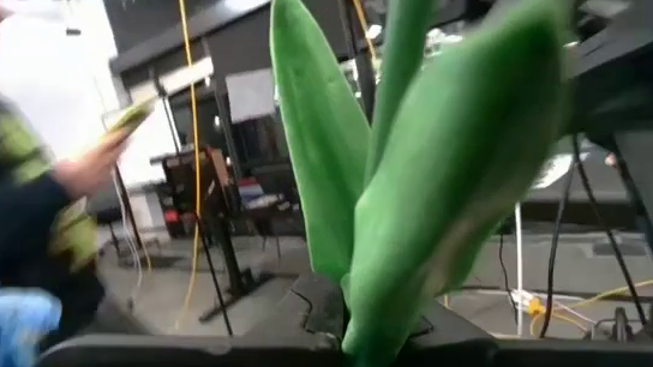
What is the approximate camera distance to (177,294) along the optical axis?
2.925 meters

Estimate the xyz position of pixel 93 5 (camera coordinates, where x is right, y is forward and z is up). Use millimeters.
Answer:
(-2393, 3881, 1825)

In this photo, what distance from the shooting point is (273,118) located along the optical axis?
11.527 feet

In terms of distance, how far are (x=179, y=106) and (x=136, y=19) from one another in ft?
3.354

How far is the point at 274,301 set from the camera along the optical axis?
260.8 cm

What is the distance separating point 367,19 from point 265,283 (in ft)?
7.085

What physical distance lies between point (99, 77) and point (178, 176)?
2.597 metres

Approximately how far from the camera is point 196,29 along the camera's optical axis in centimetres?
359.6

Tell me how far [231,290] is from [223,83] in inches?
76.32

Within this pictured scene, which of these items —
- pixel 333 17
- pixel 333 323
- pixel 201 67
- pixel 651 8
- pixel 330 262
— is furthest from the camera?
pixel 201 67

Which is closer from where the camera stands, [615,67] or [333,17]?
[615,67]

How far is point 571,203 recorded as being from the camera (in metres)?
0.621

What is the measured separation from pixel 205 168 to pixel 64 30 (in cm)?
285.9

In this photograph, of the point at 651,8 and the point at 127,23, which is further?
the point at 127,23

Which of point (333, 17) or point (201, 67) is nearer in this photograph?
point (333, 17)

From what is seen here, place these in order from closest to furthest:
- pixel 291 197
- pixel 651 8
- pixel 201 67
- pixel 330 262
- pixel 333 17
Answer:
1. pixel 330 262
2. pixel 651 8
3. pixel 291 197
4. pixel 333 17
5. pixel 201 67

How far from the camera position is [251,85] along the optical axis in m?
3.076

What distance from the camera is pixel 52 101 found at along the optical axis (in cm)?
359.2

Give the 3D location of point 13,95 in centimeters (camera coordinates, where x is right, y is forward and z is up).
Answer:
(-278.4, 333.0, 78.5)

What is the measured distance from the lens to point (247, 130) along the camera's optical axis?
3657 millimetres

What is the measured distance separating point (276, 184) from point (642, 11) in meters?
2.069

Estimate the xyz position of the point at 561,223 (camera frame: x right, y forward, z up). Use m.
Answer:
(0.379, 0.638, -0.065)

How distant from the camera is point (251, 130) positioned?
3.641 metres
